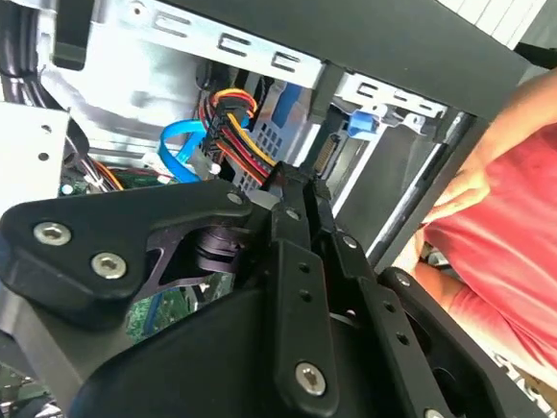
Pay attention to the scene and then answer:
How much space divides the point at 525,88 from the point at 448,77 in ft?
1.740

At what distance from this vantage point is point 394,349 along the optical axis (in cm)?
7.8

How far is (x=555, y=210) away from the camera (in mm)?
647

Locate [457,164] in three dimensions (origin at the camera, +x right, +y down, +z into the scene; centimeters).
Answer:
(11.0, -2.7, 23.6)

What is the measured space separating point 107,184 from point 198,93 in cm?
11.5

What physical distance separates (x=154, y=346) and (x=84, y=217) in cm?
3.1

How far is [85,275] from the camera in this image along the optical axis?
0.065 meters

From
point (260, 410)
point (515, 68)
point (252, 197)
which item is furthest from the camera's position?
point (515, 68)

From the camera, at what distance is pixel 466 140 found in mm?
225

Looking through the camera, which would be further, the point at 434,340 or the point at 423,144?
the point at 423,144

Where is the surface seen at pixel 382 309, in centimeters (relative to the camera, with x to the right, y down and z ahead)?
(2.5, 2.4, 9.2)

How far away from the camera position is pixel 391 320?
0.290 ft

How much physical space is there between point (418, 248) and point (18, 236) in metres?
0.562

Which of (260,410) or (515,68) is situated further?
(515,68)

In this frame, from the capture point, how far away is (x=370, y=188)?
0.284 m

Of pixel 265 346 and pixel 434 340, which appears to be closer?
pixel 265 346

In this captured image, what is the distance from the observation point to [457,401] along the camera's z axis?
0.304 feet

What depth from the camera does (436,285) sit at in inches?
31.54

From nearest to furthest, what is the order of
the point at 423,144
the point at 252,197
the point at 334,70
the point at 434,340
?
1. the point at 434,340
2. the point at 252,197
3. the point at 334,70
4. the point at 423,144

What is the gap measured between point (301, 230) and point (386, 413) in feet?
0.187

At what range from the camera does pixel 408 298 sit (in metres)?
0.111

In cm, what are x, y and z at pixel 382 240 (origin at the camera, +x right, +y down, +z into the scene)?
(7.0, 2.1, 25.9)

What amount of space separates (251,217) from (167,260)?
28 millimetres
